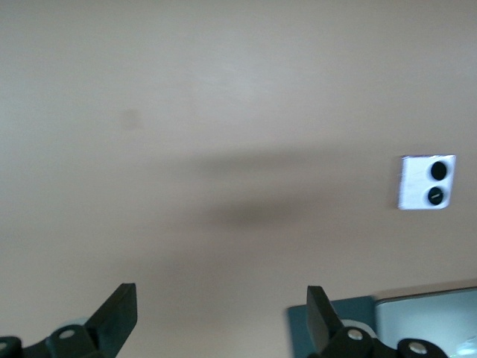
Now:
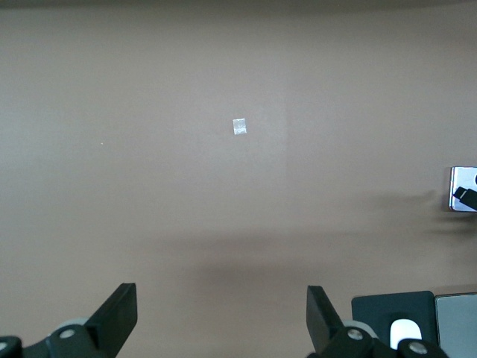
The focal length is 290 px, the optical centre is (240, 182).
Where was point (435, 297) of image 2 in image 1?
[376, 302]
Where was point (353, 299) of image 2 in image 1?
[289, 309]
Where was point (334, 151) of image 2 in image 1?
[255, 145]
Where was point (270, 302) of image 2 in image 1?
[195, 317]
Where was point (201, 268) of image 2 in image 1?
[113, 288]
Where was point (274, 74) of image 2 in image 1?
[168, 46]
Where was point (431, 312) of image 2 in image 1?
[372, 320]
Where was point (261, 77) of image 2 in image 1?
[151, 52]
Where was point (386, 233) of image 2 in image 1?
[322, 238]
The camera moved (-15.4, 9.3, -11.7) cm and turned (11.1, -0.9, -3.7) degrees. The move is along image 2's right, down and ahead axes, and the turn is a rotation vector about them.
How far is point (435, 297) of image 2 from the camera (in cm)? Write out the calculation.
Match in image 1: (376, 302)
Lens distortion: small
With the camera's turn undone = (376, 302) rotated by (-11.1, 0.9, 3.7) degrees = (386, 386)
Disparity in y = 386 − 297 = 89 px
Pixels from centre = 386 − 182 = 204 px
Depth = (focal length × move down − pixels from centre × move ahead) ÷ disparity = (290 × 9.3 − 204 × (-11.7)) ÷ 89 = (2697 − (-2386.8)) ÷ 89 = 5083.8 ÷ 89 = 57.1 cm
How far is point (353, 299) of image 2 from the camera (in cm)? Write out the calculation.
Match in image 1: (289, 309)
Lens distortion: small
With the camera's turn undone = (289, 309) rotated by (-11.1, 0.9, 3.7) degrees = (288, 387)
Disparity in y = 387 − 299 = 88 px
Pixels from centre = 387 − 182 = 205 px
Depth = (focal length × move down − pixels from centre × move ahead) ÷ disparity = (290 × 9.3 − 205 × (-11.7)) ÷ 88 = (2697 − (-2398.5)) ÷ 88 = 5095.5 ÷ 88 = 57.9 cm
